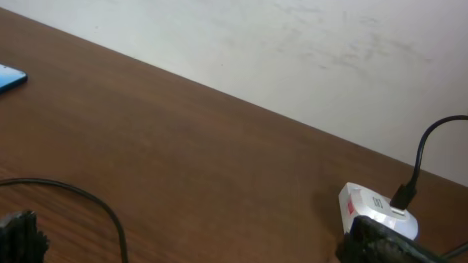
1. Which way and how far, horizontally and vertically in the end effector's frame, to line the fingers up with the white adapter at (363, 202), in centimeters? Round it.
Right by 18 centimeters; down by 16 centimeters
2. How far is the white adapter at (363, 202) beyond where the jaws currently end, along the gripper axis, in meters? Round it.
0.20 meters
